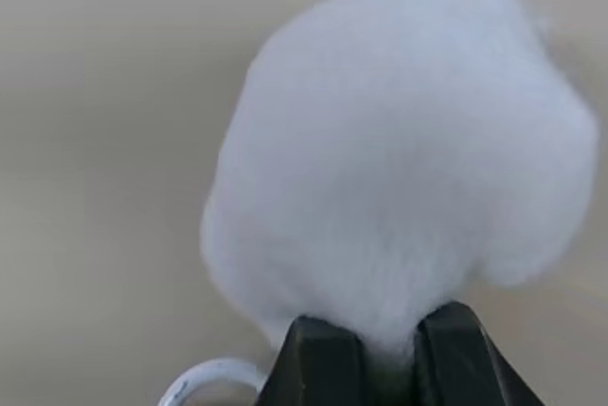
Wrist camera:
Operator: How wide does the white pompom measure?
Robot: 2.0 in.
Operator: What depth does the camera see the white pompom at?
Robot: 3.2 in.
